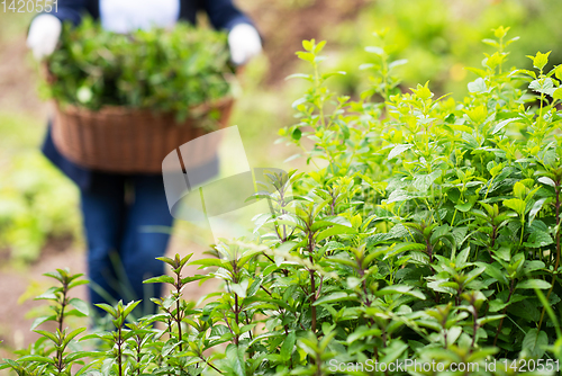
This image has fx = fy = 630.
**From the blue jeans at (x=126, y=236), how far is the white glove at (x=44, y=35) in feet?**
2.0 ft

**The white glove at (x=44, y=35) — depth in feet?**
4.9 ft

**Depth estimate for the spot at (x=0, y=272), please. Give it in feet.**
7.3 ft

**Now determine: the blue jeans at (x=126, y=236) or the wicker basket at (x=129, y=136), which is farther from the camera?**
the blue jeans

**Checking: how far is the basket filled with green plants at (x=136, y=94) from my camera right now in feet?**
4.8 ft

**distance camera the woven basket rim at (x=139, y=109)
Give it in feet.**
4.8 ft

